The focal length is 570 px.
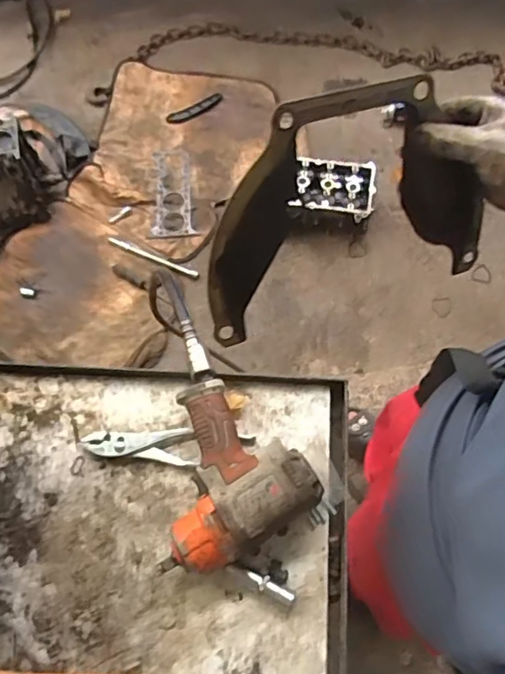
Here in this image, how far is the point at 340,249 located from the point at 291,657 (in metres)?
1.33

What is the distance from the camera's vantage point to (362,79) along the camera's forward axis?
197.7cm

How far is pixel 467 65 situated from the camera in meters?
1.98

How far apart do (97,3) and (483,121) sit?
2016 mm

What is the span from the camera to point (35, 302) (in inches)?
67.83

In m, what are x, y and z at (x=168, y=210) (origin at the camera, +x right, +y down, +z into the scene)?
(-0.264, -0.392, 1.810)

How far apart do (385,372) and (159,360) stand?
64.3cm

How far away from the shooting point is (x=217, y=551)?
1.794ft

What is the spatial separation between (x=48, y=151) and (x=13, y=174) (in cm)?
21.2

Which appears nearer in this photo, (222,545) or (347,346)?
(222,545)

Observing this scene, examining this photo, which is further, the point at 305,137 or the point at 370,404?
the point at 305,137

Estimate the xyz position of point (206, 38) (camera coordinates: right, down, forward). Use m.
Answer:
(-0.161, -1.033, 2.041)

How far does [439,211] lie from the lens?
553 millimetres

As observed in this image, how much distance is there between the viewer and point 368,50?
201.4 cm

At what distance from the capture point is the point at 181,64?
200.5 cm

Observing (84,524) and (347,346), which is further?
(347,346)

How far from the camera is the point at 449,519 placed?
0.40 meters

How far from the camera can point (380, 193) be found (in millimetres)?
1730

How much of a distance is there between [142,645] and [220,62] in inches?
74.38

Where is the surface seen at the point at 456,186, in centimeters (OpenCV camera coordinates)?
(19.3, -14.1, 54.1)

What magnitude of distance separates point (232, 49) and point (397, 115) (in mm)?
611

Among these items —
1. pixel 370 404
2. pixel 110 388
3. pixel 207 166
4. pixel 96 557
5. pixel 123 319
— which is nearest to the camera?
pixel 96 557

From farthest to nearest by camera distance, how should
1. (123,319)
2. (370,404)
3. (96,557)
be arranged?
(123,319), (370,404), (96,557)
